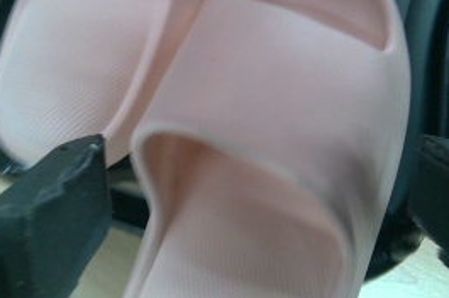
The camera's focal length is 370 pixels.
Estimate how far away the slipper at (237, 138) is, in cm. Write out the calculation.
True size: about 10.5 cm
Opposite edges: (137, 128), (398, 156)
Size in the image = sqrt((398 - 137)^2 + (156 - 128)^2) = 262 px
Depth = focal length * true size / size in the image = 370 * 10.5 / 262 = 14.8 cm
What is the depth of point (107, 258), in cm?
27.5
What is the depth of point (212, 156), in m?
0.164
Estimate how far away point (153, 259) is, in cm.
15.8
